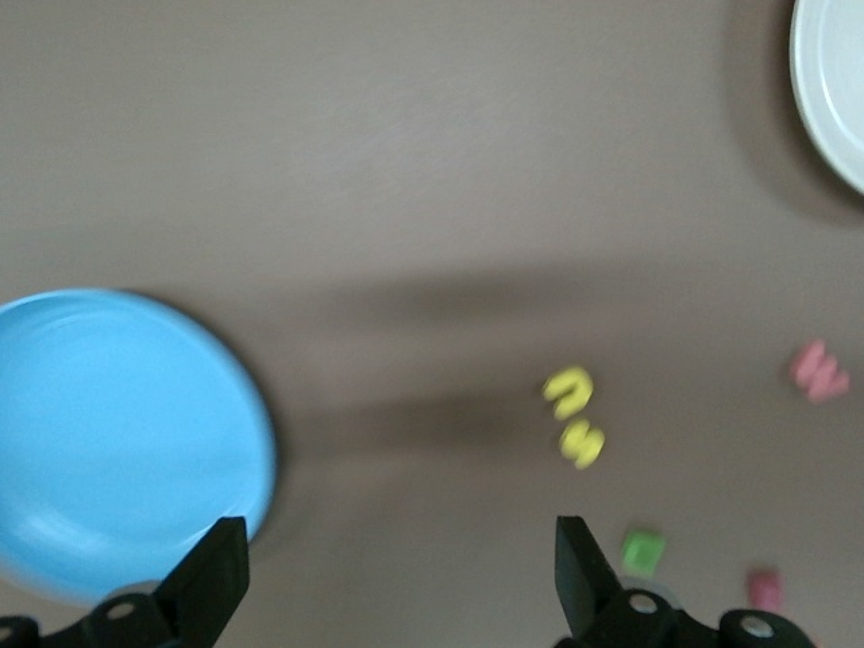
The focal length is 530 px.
<question>In this picture, the blue plate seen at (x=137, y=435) is left of the gripper or right?</question>
<answer>left</answer>
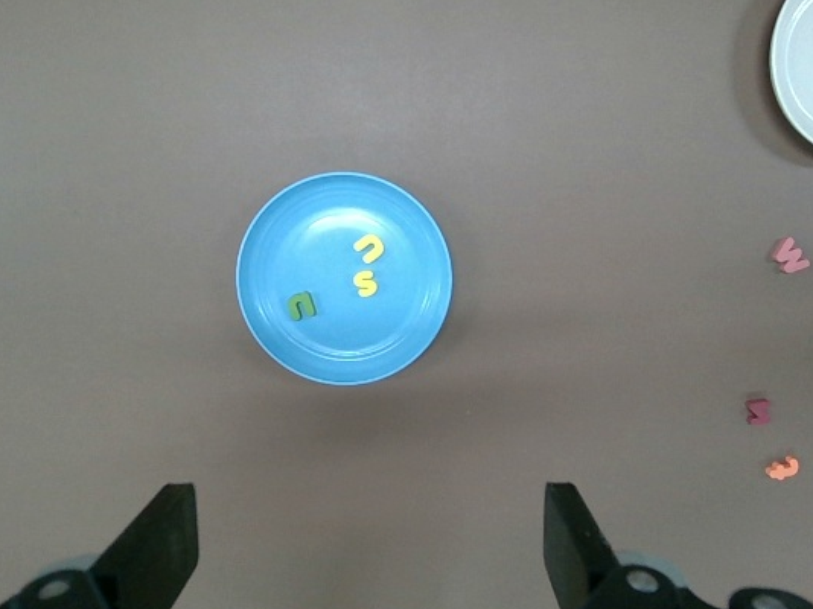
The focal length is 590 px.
<question>In this picture, the blue plate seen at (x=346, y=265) is left of the gripper or right?</question>
<answer>left</answer>
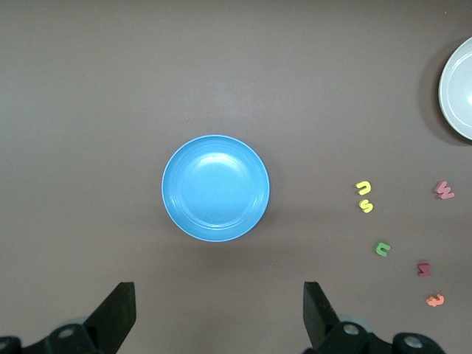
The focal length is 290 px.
<question>In this picture, the blue plate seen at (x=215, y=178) is left of the gripper or right?</question>
<answer>left</answer>
